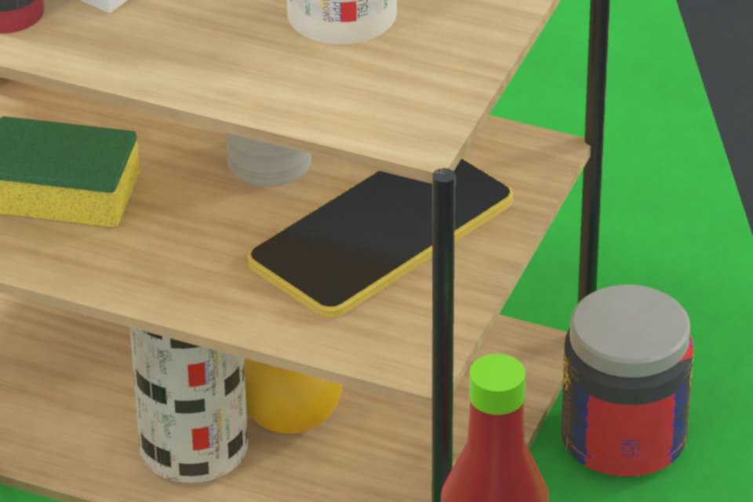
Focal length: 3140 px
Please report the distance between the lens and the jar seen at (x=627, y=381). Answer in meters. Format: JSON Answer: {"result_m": 1.91}
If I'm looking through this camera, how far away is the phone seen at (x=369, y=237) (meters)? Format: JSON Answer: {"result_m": 1.87}
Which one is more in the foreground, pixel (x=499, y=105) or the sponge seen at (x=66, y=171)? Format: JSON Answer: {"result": "sponge seen at (x=66, y=171)"}
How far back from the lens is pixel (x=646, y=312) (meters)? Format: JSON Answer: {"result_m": 1.93}
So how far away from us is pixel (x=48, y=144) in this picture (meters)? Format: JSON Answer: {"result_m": 1.90}
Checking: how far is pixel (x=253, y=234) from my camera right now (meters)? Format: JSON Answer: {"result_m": 1.88}
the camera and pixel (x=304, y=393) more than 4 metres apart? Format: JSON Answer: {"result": false}
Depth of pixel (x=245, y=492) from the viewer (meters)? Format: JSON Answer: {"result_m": 1.95}
